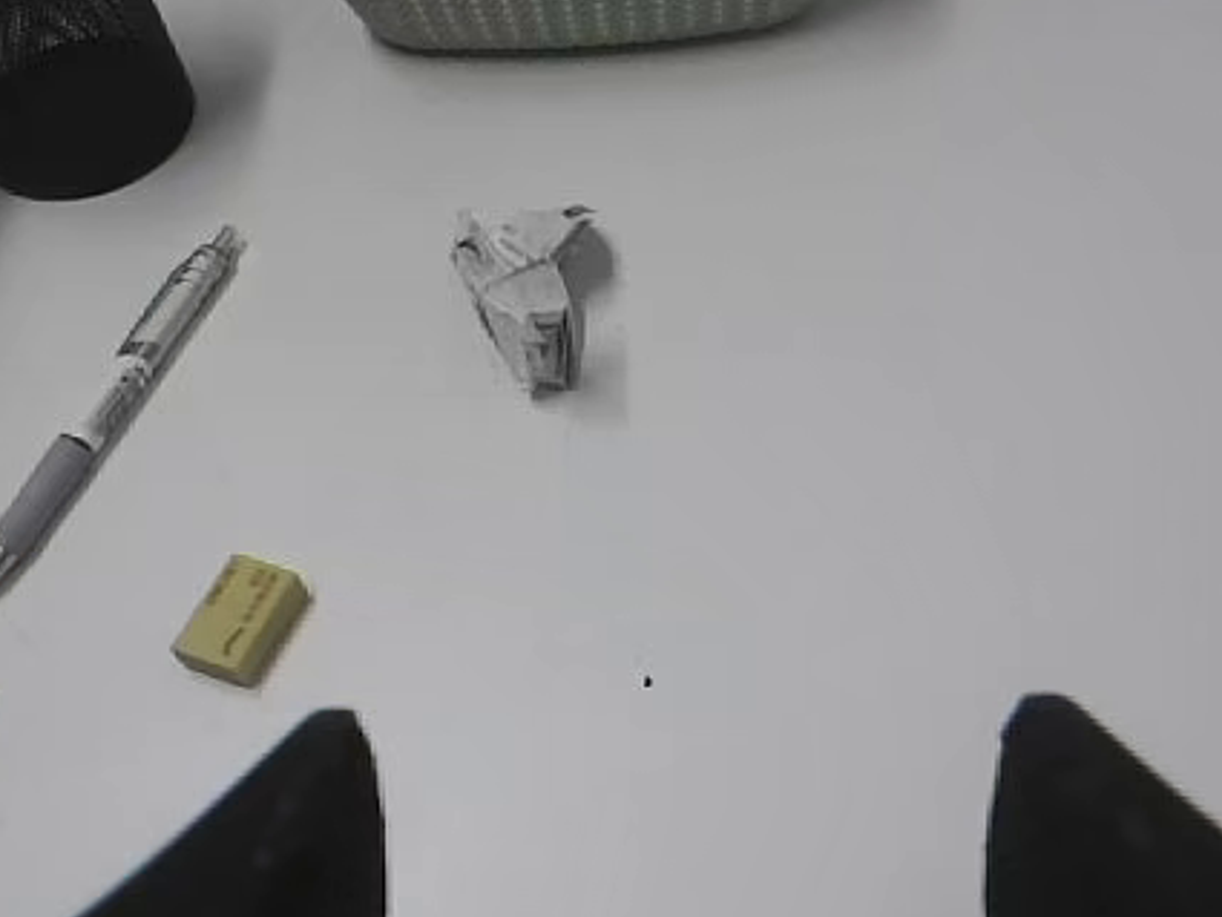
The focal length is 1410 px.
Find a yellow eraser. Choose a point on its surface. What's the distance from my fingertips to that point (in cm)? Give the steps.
Where the fingertips would meet: pixel (691, 817), depth ≈ 12.1 cm
Yellow eraser: pixel (234, 633), depth ≈ 36.4 cm
Ahead = object depth - fingertip depth = 36.4 - 12.1 = 24.3 cm
Right of the fingertips ≈ -12.0 cm
Down from the fingertips ≈ 0.3 cm
Total distance = √(ahead² + right² + down²) = √(24.3² + (-12.0)² + 0.3²) = 27.1 cm
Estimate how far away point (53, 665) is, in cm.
37.5
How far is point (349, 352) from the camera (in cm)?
42.9
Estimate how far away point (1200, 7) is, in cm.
49.3
